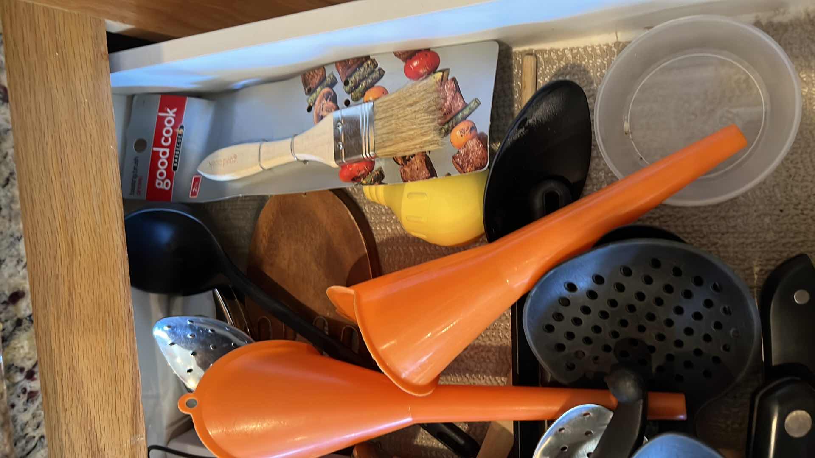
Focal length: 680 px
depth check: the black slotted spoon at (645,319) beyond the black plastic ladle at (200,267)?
No.

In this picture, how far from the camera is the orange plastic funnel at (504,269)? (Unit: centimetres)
32.2

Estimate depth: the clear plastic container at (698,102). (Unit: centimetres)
36.0

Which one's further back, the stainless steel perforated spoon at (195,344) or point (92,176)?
stainless steel perforated spoon at (195,344)

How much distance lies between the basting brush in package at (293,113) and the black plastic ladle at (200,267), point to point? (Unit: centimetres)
12.7

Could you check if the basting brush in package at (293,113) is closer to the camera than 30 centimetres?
No.

